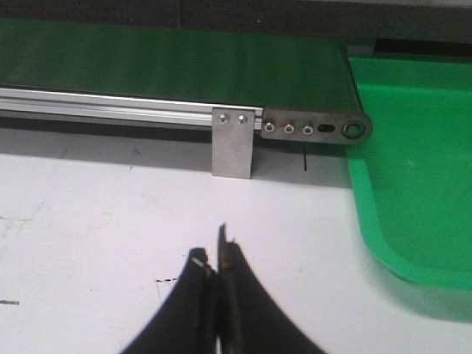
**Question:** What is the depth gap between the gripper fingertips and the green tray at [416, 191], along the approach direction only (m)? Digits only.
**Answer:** 0.224

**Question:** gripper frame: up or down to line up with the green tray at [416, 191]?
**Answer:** down

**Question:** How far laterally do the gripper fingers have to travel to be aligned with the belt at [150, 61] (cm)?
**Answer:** left by 5.7

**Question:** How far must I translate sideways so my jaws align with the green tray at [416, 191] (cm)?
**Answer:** right by 16.7

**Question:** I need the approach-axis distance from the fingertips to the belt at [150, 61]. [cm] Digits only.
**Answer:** 29.7

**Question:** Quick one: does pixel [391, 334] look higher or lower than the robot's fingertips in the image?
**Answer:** lower

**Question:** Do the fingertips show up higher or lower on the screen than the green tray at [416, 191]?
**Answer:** lower

